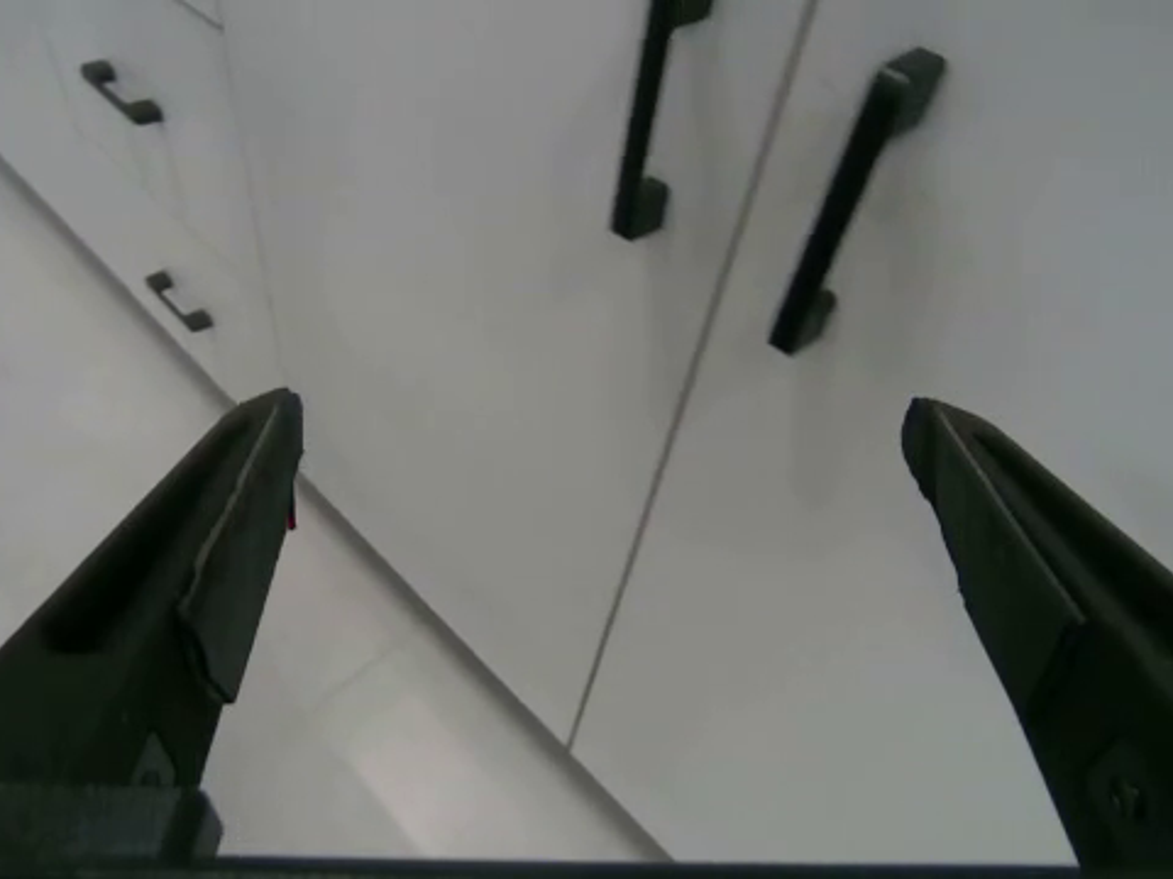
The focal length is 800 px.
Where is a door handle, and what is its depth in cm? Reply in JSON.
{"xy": [907, 76], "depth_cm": 21.9}
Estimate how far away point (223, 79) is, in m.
0.577
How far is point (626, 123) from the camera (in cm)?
32.7
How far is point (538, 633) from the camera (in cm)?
62.0
